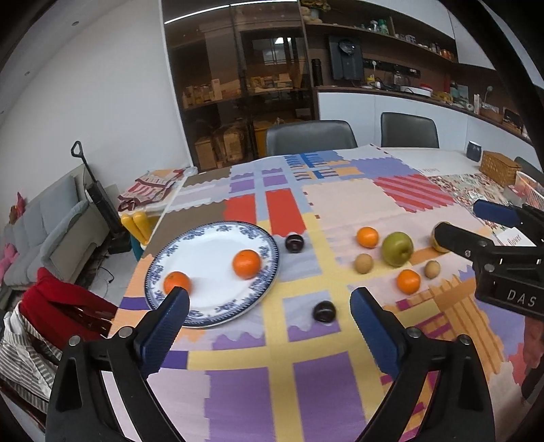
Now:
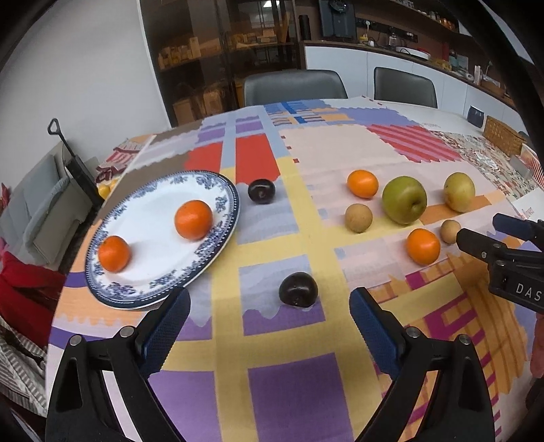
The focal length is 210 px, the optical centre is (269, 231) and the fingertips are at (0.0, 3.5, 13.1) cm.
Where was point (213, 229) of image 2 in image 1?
[261, 271]
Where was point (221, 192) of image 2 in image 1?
[263, 243]
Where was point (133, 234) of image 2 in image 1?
[191, 270]
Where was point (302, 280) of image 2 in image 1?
[326, 305]
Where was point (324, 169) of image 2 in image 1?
[339, 224]
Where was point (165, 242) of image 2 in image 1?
[222, 278]
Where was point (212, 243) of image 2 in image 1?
[263, 282]
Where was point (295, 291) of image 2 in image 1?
[322, 312]
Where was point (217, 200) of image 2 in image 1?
[260, 249]
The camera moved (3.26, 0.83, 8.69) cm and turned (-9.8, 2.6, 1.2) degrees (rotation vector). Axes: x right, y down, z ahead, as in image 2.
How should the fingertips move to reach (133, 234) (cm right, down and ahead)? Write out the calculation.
Match in image 1: (191, 270)
Lens distortion: too large to triangulate
Estimated depth ≈ 22.8 cm
Right of the camera ≈ -17.5 cm
Down from the camera ≈ 0.4 cm
Offset = (right, down, depth) - fingertips = (-17.5, 0.4, 22.8) - (0.0, 3.5, 13.1) = (-17.5, -3.1, 9.7) cm
Between the fingers? no
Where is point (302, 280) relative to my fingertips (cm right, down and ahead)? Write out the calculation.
Match in image 1: (326, 305)
Lens distortion: too large to triangulate
Estimated depth ≈ 14.3 cm
Right of the camera = (x - centre x) · depth / focal length = (302 - 269) · 14.3 / 210 = 2.2 cm
Down from the camera = (y - centre y) · depth / focal length = (280 - 231) · 14.3 / 210 = 3.3 cm
Offset = (right, down, depth) - fingertips = (2.2, 3.3, 14.3) - (0.0, 3.5, 13.1) = (2.2, -0.2, 1.2) cm
Between the fingers? maybe
